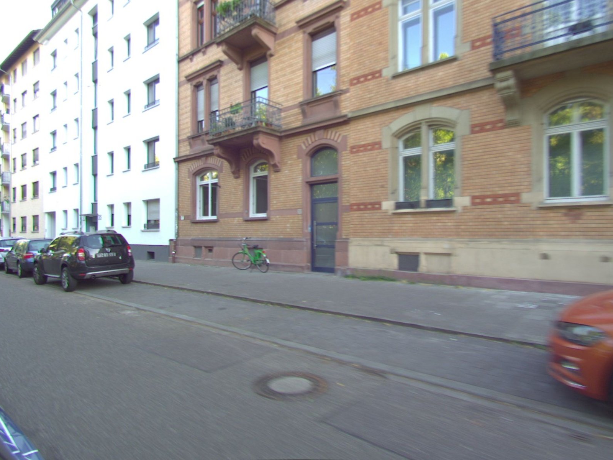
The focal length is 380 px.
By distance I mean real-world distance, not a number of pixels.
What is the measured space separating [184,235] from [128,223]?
19.6 feet

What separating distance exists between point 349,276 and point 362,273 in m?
0.45

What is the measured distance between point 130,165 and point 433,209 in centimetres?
1664

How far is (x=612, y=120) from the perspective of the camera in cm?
753

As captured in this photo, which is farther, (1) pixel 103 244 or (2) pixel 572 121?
(1) pixel 103 244

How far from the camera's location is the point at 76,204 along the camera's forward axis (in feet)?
82.5

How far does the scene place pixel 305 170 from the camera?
40.8ft

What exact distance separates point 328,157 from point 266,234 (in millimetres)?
3368

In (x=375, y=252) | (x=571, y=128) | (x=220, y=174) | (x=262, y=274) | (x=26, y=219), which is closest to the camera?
(x=571, y=128)

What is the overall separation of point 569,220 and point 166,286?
9886 mm

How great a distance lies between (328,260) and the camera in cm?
1291

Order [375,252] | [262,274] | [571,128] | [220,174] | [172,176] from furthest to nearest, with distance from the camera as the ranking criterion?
[172,176] > [220,174] > [262,274] > [375,252] > [571,128]

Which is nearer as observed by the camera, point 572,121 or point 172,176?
point 572,121

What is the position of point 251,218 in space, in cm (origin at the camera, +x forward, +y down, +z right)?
(1392, -41, -199)

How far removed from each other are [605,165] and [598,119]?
0.95 meters

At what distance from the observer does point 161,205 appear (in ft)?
59.3

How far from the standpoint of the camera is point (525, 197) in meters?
8.31

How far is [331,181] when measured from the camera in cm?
1189

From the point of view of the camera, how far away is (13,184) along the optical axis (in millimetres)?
35550

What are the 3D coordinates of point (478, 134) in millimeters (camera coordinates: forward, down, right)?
(8991, -2165, 4024)

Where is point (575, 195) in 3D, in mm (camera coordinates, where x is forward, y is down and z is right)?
(7951, -692, 5548)

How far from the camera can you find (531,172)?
824 cm

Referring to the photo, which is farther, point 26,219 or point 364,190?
point 26,219
